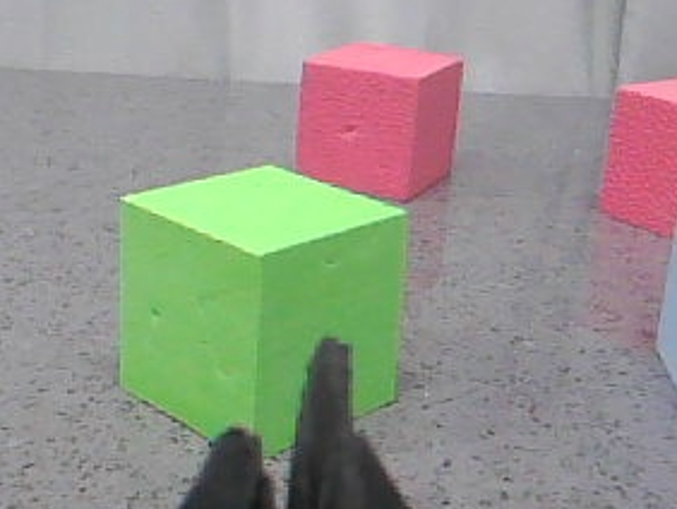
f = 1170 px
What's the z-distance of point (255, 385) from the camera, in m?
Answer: 0.31 meters
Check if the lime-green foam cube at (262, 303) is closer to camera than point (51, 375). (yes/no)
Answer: yes
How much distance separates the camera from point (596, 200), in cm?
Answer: 57 centimeters
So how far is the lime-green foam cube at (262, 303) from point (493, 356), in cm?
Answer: 12 centimeters
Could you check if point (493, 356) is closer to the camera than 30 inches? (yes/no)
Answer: yes
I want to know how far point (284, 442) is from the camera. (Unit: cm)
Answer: 33 centimeters
